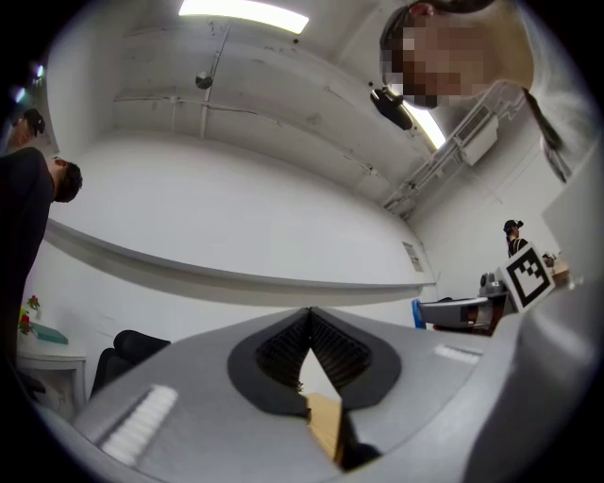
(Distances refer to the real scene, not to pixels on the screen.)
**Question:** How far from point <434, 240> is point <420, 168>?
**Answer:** 145.9 centimetres

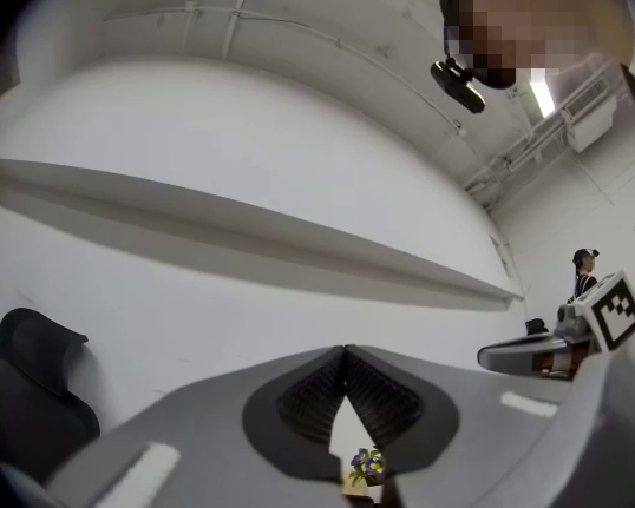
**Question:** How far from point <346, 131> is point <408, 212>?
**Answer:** 66.7 centimetres

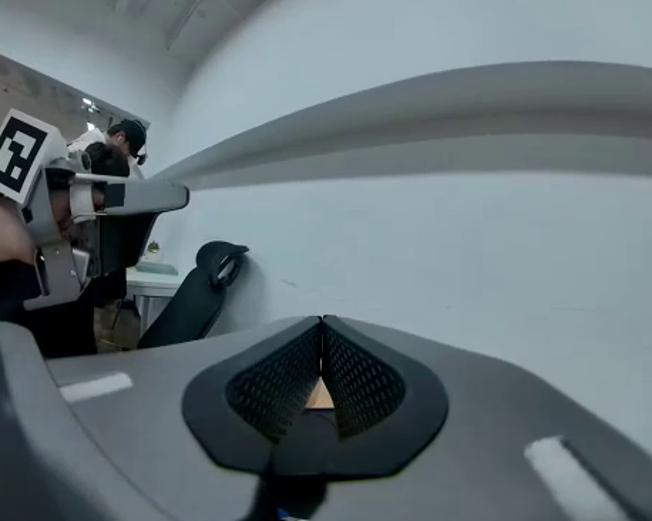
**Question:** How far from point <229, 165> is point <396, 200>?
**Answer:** 92.4 centimetres

